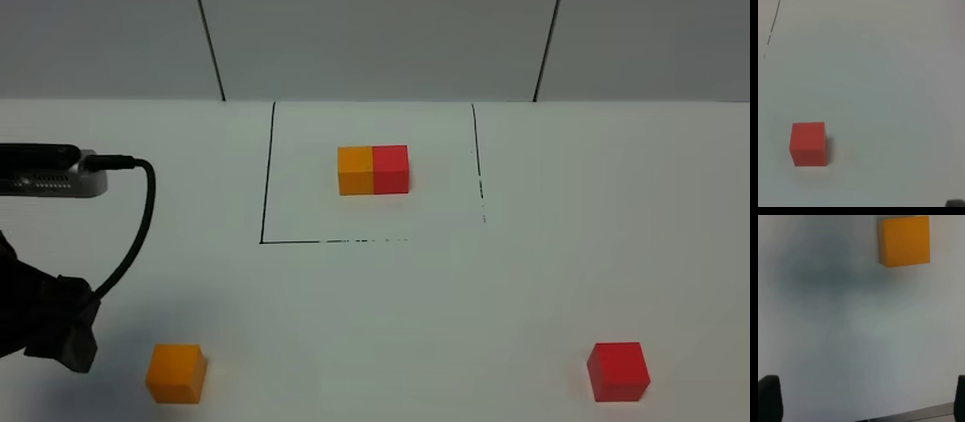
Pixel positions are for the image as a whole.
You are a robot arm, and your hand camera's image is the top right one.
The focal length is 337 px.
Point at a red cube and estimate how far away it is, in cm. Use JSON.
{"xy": [809, 143], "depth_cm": 39.5}
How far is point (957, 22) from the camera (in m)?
0.57
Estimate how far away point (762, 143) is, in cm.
45.5
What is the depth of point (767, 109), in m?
0.49
